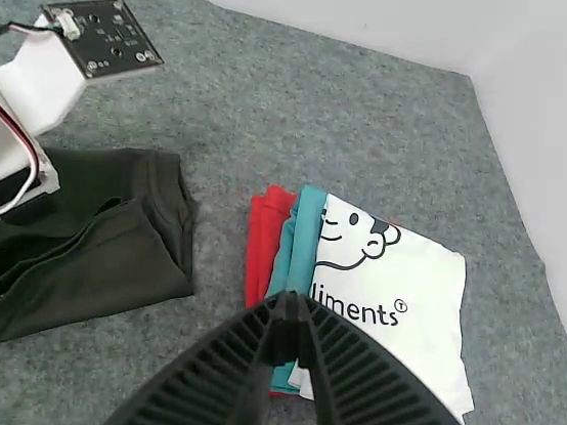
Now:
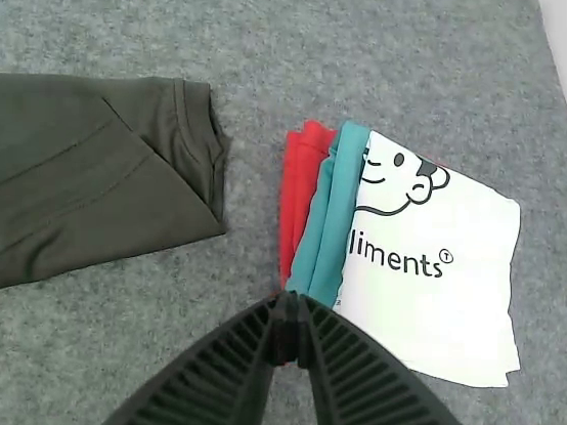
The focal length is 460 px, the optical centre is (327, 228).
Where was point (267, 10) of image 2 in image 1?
[232, 90]
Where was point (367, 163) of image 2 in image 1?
[325, 222]
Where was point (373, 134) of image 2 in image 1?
[329, 197]
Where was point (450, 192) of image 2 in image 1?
[402, 247]
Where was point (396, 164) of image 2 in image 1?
[351, 223]
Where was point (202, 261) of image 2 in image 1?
[171, 318]
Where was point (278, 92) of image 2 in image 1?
[243, 161]
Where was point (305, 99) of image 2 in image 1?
[267, 167]
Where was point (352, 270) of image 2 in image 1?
hidden
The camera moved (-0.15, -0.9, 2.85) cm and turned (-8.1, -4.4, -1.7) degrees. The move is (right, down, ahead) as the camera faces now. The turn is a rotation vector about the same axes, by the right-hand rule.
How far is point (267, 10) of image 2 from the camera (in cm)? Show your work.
In image 1: (232, 90)
Lens distortion: small
Corrected for the turn = (232, 90) rotated by (8.1, 4.4, 1.7) degrees = (269, 15)
Disparity in y = 15 - 10 = 5 px, too small to triangulate
Depth by eye ≈ 41.6 cm
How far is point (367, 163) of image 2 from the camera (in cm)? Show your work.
In image 1: (325, 222)
Lens distortion: small
Corrected for the turn = (325, 222) rotated by (8.1, 4.4, 1.7) degrees = (362, 157)
Disparity in y = 157 - 163 = -6 px, too small to triangulate
Depth by eye ≈ 34.6 cm
